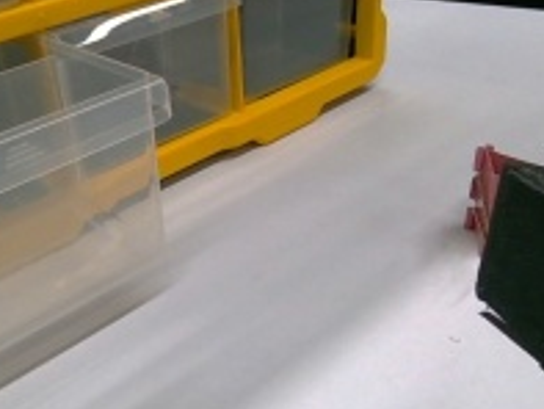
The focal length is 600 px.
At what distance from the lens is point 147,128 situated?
0.205 m

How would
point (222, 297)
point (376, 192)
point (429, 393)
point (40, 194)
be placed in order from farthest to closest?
1. point (376, 192)
2. point (222, 297)
3. point (429, 393)
4. point (40, 194)

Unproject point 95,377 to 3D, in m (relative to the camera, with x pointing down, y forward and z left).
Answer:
(0.066, 0.221, 0.067)

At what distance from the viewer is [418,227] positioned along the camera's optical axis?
0.307 metres

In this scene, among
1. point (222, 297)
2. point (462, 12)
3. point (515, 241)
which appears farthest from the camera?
point (462, 12)

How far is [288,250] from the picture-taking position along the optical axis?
0.961 ft

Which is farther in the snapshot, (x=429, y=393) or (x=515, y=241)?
(x=429, y=393)

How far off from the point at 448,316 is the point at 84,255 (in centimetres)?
14.4

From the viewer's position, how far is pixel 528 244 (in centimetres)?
8.8

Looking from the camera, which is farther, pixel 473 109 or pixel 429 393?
pixel 473 109

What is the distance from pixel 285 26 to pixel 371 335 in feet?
0.719

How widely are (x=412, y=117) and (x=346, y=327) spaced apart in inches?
8.25

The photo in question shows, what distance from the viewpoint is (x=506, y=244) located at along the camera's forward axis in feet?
0.301

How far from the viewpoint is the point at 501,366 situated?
23.3 cm

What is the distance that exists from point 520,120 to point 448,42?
161 millimetres

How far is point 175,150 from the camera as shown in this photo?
1.106 ft

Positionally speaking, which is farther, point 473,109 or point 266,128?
point 473,109

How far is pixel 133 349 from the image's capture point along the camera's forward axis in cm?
23.4

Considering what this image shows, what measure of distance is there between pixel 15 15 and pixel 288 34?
194 mm

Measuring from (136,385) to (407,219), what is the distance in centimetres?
16.0

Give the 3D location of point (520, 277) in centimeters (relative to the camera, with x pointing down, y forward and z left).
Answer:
(1.0, 9.0, -3.3)

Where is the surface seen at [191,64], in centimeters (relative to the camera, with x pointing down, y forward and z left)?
(-7.9, 33.7, 4.6)

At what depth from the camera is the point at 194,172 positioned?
0.359m
